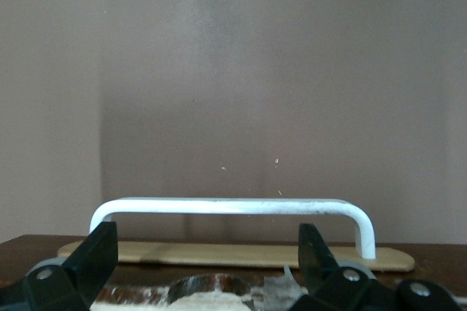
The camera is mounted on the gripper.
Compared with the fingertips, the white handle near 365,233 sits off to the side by 9.1cm right.
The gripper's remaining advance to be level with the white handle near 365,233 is 1.4cm.
